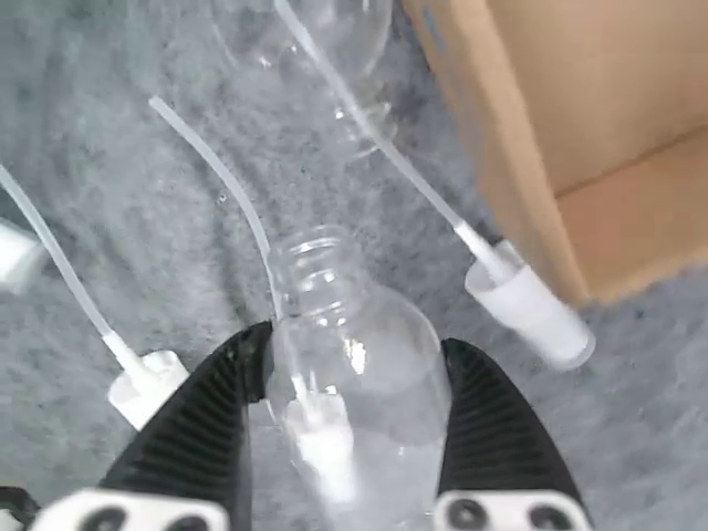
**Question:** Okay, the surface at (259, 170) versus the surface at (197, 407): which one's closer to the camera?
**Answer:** The closer one is the surface at (197, 407).

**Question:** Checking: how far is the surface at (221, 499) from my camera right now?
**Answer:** 8.3 centimeters from the camera.

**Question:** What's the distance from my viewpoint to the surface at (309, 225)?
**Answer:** 15.3 centimeters.

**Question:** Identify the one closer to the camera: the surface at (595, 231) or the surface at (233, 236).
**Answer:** The closer one is the surface at (595, 231).

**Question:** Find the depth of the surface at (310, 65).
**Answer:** Its depth is about 13.5 centimeters.

